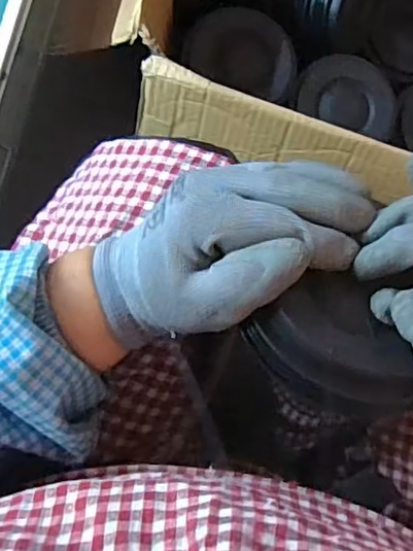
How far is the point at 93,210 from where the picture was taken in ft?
1.290

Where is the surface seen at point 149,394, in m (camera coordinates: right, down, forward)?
(-0.032, 0.069, 0.372)

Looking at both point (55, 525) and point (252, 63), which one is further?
point (252, 63)

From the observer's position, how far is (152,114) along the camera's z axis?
1.800 ft

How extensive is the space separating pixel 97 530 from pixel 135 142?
0.235 metres

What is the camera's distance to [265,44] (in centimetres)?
61.6

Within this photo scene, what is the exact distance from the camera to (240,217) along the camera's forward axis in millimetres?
272

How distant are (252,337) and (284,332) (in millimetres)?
20

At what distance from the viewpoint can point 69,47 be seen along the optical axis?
0.600 meters

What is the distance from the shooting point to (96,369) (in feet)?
1.035

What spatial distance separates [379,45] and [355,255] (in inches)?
20.16

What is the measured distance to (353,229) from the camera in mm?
288

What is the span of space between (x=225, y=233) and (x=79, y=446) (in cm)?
13.4

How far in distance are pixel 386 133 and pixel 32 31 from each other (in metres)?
0.390

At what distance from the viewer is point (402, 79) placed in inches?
27.35

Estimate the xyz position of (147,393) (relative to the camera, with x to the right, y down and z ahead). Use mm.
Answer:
(-33, 69, 372)

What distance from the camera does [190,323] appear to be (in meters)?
0.283

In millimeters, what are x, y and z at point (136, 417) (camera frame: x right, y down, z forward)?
(-39, 82, 373)
